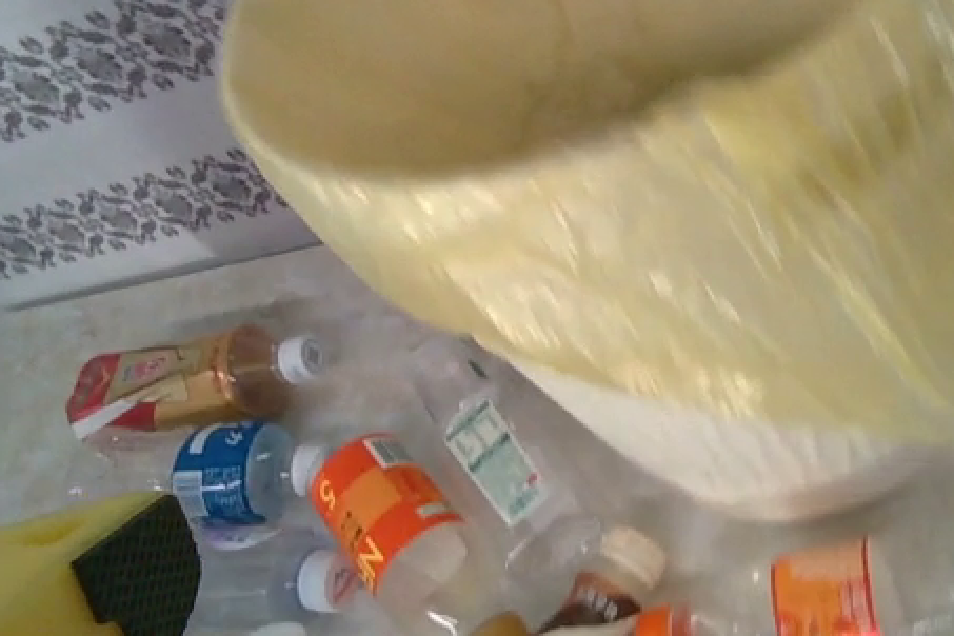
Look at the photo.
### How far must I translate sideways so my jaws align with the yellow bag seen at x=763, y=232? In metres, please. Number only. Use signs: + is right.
0.035

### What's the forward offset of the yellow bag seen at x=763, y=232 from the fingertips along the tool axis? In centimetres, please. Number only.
8.6

